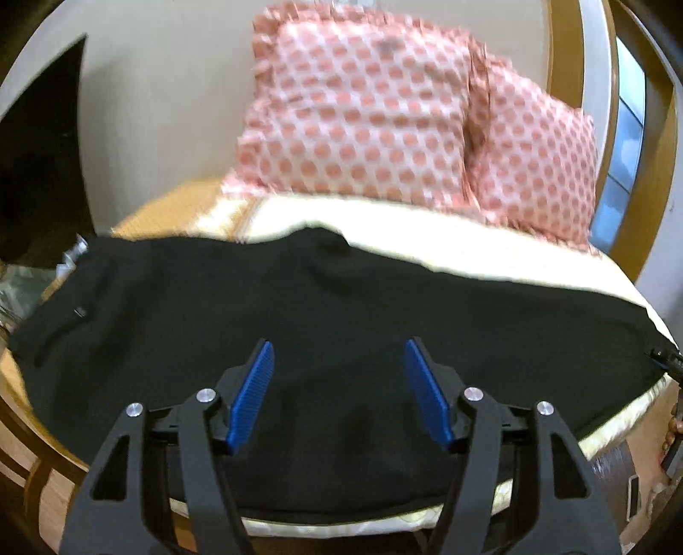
Relative to the camera, the spot at pixel column 390, row 69 is deeper than the spot at pixel column 325, row 447 by 248 millimeters.
The picture puts the spot at pixel column 499, row 240 at a depth of 386 millimeters.
The camera sees the spot at pixel column 320, row 486 at a depth of 97 millimeters.
Of the spot at pixel column 407, row 71 and the spot at pixel column 240, row 304, the one in front from the camera's view is the spot at pixel column 240, row 304.
Measured from the camera, the spot at pixel column 491, row 325 is 205 millimeters away.
